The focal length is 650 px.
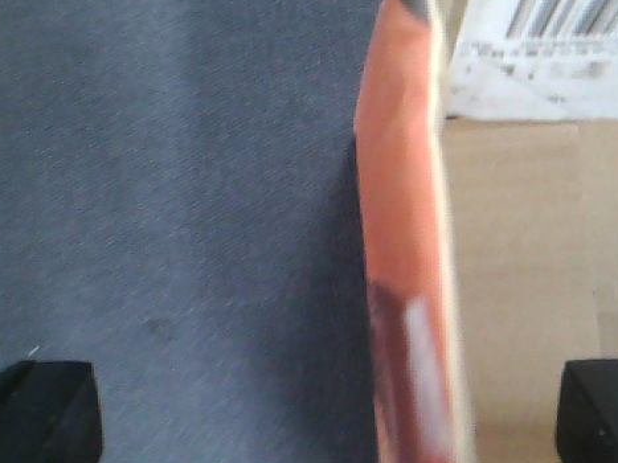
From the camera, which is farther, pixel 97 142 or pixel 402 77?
pixel 97 142

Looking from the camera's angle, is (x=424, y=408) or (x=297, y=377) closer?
(x=424, y=408)

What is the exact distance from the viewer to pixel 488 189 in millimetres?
245

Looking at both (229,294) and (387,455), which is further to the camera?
(229,294)

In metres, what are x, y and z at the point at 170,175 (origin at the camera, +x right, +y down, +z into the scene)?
(-0.052, -0.021, 0.248)

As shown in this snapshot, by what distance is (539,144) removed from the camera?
0.242m

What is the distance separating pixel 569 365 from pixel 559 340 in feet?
0.503

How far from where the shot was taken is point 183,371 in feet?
0.813

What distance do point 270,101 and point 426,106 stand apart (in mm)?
159

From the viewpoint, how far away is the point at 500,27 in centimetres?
14.0

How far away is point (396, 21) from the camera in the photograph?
10.3 centimetres

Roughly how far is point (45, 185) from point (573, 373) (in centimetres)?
20.7

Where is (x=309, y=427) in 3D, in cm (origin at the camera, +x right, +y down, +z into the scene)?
(0.0, 7.3, 24.6)

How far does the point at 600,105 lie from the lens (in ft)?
0.700

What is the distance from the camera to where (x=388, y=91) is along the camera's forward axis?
116 millimetres

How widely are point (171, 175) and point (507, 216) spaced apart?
12.8cm

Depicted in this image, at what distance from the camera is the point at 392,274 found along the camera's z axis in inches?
5.01
